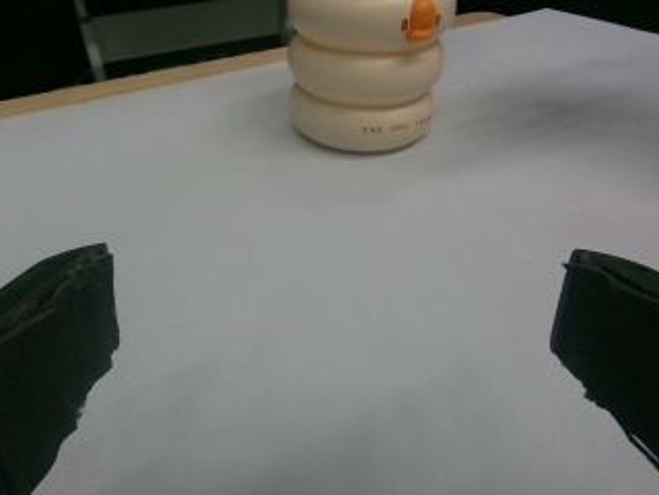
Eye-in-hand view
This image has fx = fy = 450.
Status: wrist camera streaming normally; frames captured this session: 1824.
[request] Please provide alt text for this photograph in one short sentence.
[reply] A cream object with rounded tiers and an orange detail stands on a white surface between two dark gripper jaws.
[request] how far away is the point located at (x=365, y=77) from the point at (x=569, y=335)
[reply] About 214 mm.
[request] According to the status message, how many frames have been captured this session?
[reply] 1824 frames
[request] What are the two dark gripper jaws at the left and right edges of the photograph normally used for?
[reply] Grasping and holding objects
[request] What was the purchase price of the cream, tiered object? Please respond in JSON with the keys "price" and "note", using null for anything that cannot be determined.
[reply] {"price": null, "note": "The purchase price cannot be determined from the photograph."}
